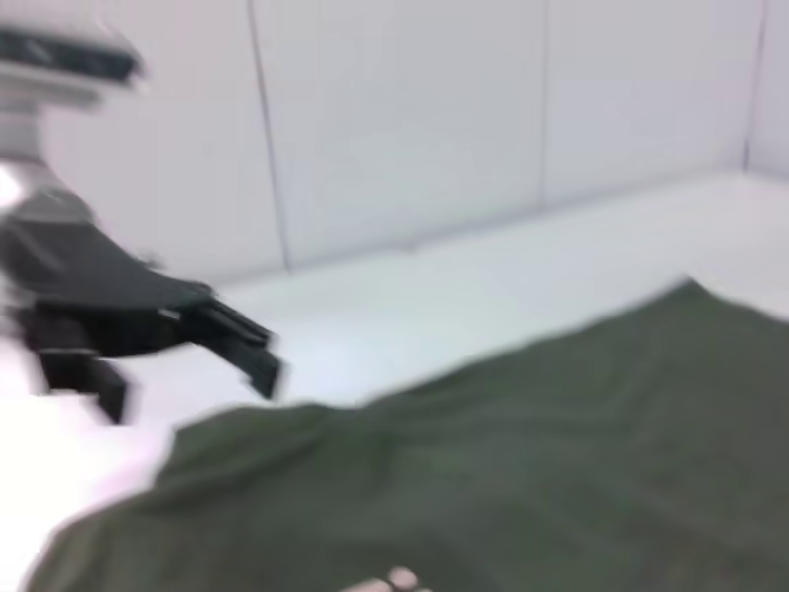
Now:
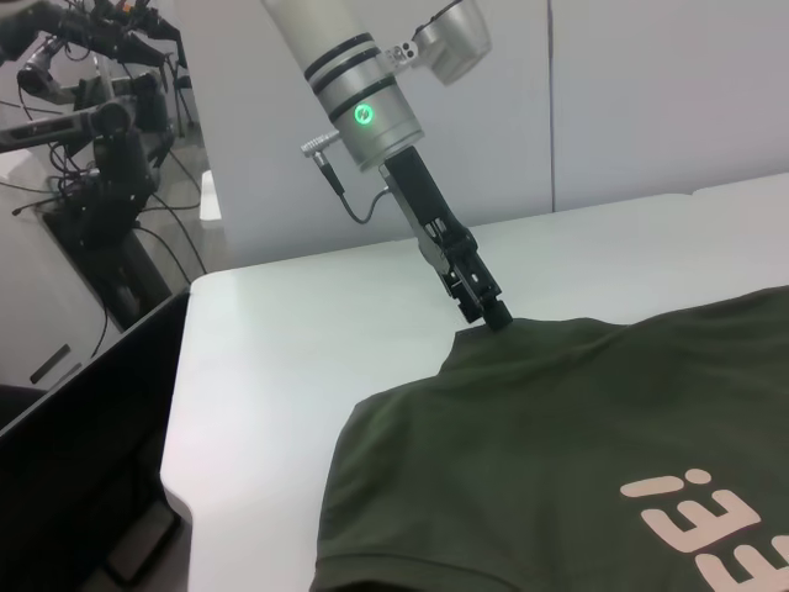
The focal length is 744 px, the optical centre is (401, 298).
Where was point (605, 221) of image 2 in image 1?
[338, 287]
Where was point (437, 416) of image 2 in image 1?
[140, 541]
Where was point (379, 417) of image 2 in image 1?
[71, 551]
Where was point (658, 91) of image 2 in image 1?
[380, 160]
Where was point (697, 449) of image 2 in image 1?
[404, 544]
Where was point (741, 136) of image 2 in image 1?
[458, 199]
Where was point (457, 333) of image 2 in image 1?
[176, 429]
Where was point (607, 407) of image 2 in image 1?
[322, 505]
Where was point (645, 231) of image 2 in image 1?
[374, 297]
